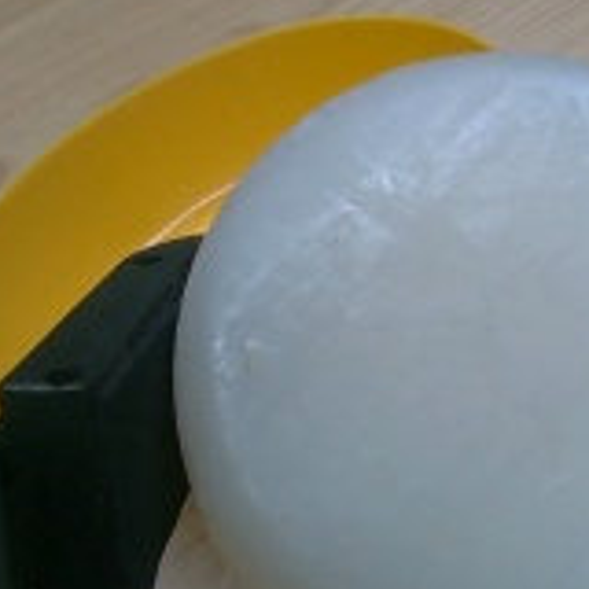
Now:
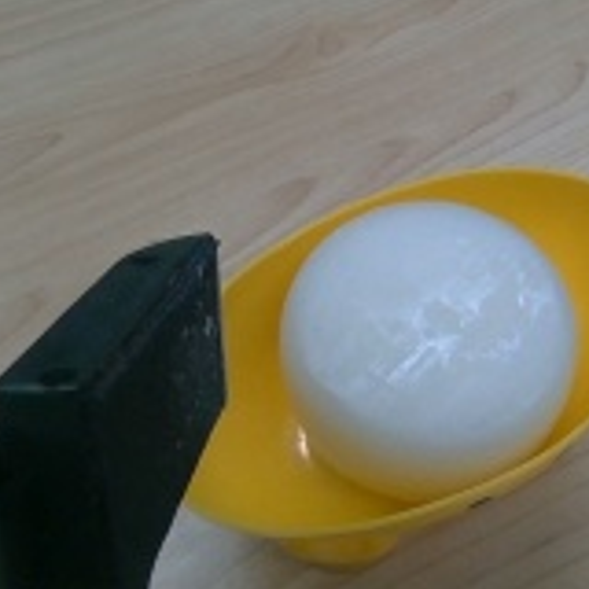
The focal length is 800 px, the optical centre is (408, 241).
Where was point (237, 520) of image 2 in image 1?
hidden
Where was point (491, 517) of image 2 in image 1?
hidden
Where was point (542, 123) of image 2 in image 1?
out of view
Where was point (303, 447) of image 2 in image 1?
hidden
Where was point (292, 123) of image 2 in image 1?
[129, 21]
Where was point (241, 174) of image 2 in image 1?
[75, 82]
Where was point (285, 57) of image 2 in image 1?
out of view
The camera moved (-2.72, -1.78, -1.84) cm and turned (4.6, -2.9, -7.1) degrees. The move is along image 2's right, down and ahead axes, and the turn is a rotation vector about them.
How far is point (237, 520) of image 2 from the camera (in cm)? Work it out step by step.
In image 1: hidden, so can't triangulate
Estimated depth ≈ 15.4 cm
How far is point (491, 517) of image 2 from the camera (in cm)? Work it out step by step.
In image 1: hidden, so can't triangulate
Estimated depth ≈ 20.8 cm
